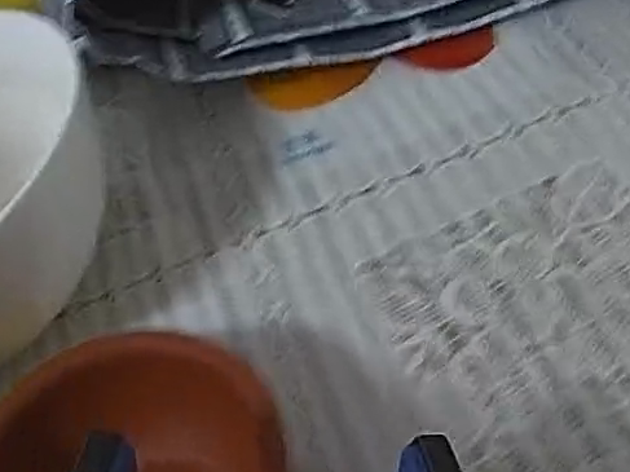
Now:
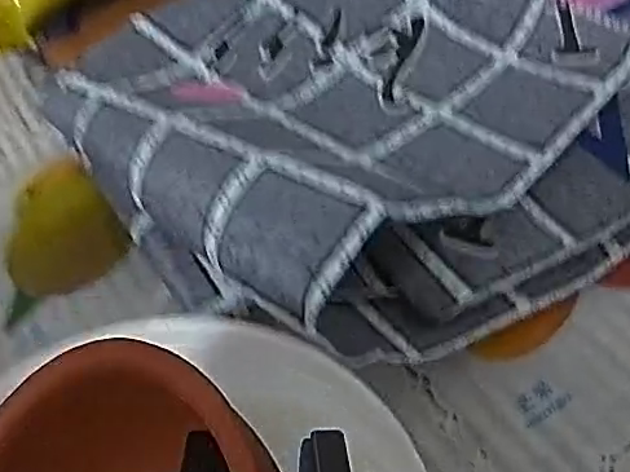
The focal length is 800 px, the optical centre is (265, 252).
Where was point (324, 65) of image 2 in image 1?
out of view
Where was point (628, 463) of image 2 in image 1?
[357, 203]
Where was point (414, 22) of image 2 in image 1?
out of view
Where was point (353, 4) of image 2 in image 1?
out of view
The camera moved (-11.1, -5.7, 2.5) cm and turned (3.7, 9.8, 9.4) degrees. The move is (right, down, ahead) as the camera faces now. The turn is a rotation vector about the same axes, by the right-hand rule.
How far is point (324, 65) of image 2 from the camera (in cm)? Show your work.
In image 1: out of view, so can't triangulate
Depth ≈ 27.7 cm
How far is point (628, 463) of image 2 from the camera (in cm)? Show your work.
In image 1: (357, 203)
Lens distortion: too large to triangulate
Depth ≈ 19.3 cm
